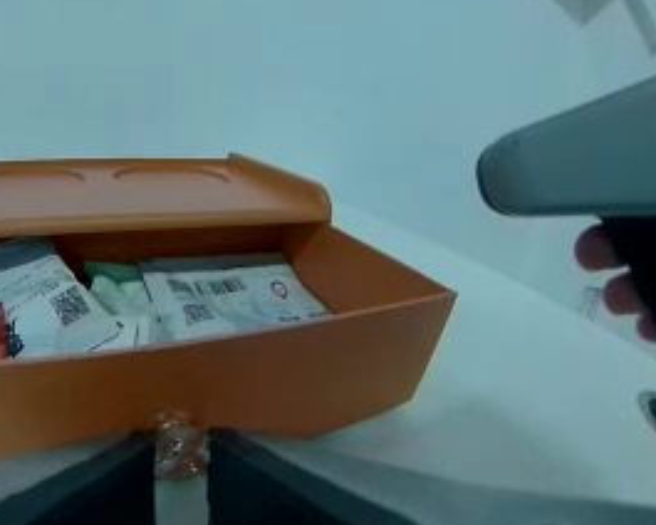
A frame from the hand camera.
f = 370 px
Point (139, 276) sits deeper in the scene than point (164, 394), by 6.6 centimeters.
